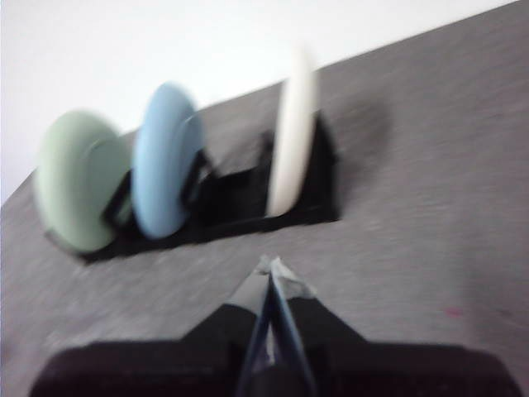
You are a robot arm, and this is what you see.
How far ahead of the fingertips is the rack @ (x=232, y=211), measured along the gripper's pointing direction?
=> 350 millimetres.
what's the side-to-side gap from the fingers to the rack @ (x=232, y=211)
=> Left: 51 millimetres.
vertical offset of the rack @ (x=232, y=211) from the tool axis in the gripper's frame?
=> Down: 128 millimetres.
